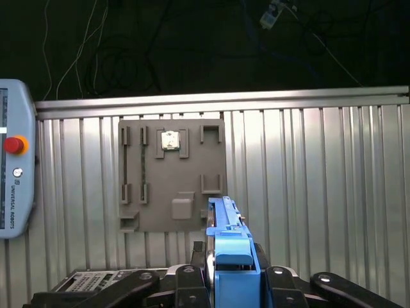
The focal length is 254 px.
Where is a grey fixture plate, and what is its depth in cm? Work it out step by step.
Position in the image: (172, 174)
Opposite edges: (171, 119), (173, 231)
Size in the image = sqrt((173 - 171)^2 + (231 - 119)^2) = 112 px
Physical size: about 21.8 cm
Depth = focal length * physical size / size in the image = 254 * 21.8 / 112 = 49.4 cm
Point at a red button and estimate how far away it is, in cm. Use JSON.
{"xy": [13, 145], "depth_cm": 44.4}
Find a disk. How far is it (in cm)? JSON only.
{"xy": [227, 246], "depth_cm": 11.4}
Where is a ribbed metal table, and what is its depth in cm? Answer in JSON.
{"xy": [320, 192], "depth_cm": 50.7}
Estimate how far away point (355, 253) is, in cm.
50.7
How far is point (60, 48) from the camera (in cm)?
132.9
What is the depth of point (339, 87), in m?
1.352
